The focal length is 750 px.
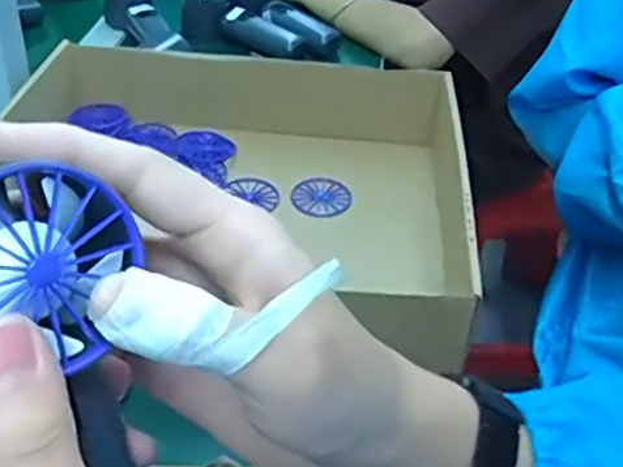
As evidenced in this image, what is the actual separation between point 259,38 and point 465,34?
23.2 cm

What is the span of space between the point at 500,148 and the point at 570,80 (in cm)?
48.8

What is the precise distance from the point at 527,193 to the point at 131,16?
671mm

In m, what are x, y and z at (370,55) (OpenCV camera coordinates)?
(0.068, -0.206, 0.852)

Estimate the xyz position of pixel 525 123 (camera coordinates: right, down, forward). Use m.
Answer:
(0.212, -0.109, 0.731)

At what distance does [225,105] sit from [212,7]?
201 mm

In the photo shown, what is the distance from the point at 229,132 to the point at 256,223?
49.5 centimetres

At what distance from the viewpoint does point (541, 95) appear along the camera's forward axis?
670 millimetres

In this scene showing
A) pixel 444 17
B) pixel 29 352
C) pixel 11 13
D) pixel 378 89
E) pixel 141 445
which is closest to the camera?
pixel 29 352

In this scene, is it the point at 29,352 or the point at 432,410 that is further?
the point at 432,410

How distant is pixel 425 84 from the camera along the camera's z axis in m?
0.65

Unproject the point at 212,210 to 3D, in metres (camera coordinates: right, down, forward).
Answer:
(-0.028, -0.007, 0.210)

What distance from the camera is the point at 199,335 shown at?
19.0 centimetres

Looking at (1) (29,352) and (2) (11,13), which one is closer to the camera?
(1) (29,352)

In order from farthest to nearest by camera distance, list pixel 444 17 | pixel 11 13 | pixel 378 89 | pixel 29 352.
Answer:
pixel 444 17 → pixel 378 89 → pixel 11 13 → pixel 29 352

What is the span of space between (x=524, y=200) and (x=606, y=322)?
0.50m

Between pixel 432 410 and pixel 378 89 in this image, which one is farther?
pixel 378 89

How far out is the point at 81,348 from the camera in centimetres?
19.3

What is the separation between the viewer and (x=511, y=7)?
832mm

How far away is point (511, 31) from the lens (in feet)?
2.78

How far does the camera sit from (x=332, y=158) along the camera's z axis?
69.5 centimetres

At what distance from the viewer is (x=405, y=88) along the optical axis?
0.66 m

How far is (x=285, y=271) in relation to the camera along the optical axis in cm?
21.4
